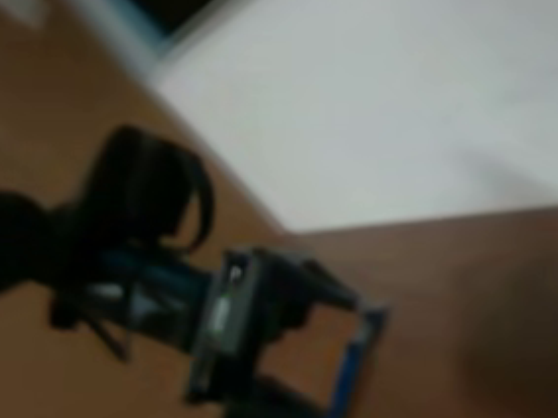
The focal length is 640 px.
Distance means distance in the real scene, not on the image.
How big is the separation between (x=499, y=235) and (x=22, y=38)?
747 millimetres

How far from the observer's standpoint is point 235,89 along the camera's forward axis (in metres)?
0.91

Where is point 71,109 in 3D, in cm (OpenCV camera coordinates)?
(-30.9, -15.0, 103.9)

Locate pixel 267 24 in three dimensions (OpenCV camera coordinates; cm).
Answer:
(-1.0, -21.3, 76.2)

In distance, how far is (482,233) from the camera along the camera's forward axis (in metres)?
0.72

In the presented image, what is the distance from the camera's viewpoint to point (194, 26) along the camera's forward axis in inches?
35.27

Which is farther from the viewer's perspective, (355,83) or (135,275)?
(355,83)

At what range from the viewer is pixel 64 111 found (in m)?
1.03

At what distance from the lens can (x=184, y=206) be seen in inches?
17.49

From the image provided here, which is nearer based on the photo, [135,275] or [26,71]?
[135,275]

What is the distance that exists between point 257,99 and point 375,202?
214 millimetres

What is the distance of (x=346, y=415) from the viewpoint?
0.38 meters

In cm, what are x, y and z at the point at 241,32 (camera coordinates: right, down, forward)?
(-4.2, -21.4, 80.6)

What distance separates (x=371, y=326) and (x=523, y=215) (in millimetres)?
376

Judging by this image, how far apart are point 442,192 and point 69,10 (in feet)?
2.12

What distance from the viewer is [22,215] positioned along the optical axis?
38.6cm

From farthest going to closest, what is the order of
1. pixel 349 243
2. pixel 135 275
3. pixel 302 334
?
pixel 349 243
pixel 302 334
pixel 135 275

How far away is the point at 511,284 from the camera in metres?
0.61

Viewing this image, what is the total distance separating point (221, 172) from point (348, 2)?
544mm

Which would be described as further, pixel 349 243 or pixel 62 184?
pixel 62 184

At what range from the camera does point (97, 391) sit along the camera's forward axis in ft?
3.41

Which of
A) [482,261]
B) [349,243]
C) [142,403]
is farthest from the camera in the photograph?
[142,403]

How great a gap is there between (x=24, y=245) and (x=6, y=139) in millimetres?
673
